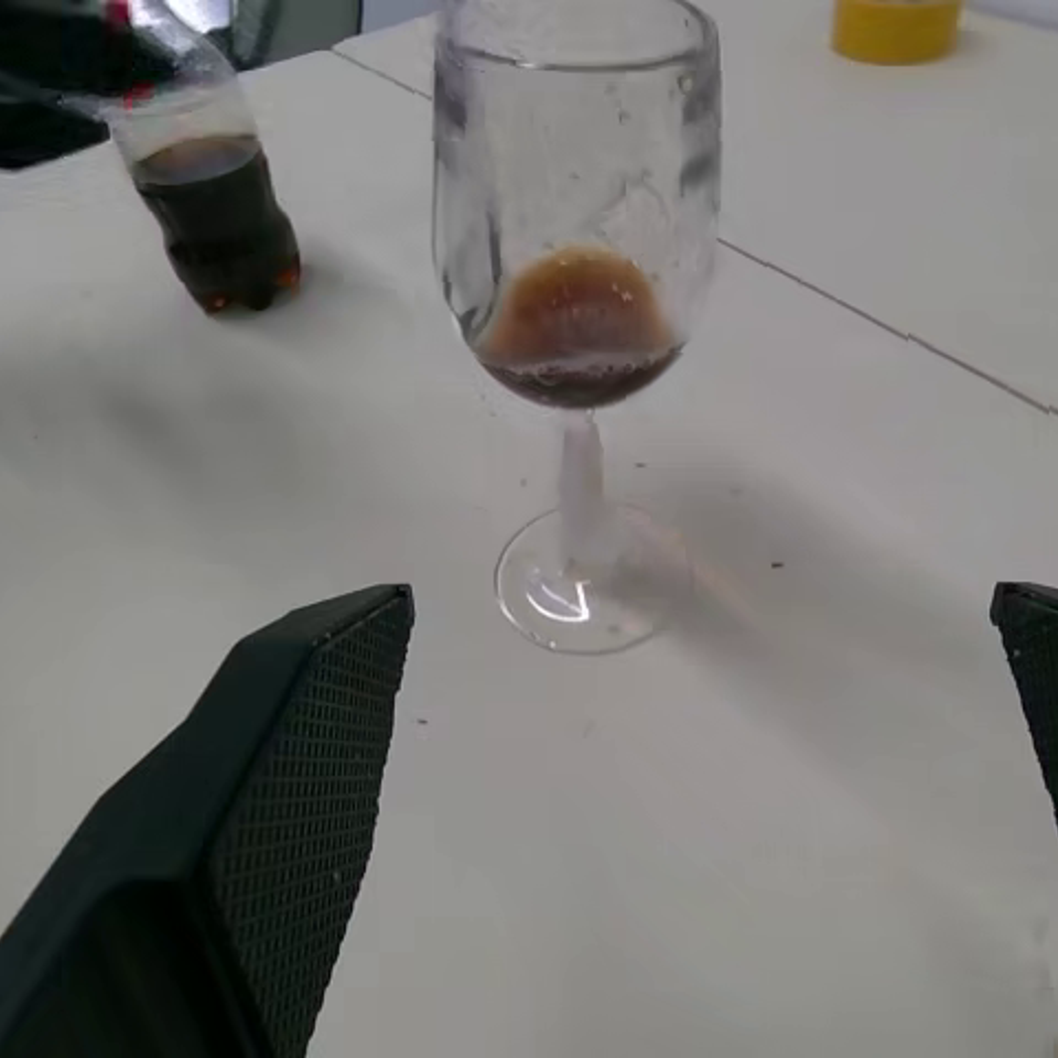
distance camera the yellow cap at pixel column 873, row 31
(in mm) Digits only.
572
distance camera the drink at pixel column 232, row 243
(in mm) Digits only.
394
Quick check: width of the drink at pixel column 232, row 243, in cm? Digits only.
5.3
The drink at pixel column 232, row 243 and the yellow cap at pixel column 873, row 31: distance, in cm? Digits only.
44.2
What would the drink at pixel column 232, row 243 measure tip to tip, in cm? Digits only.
7.8
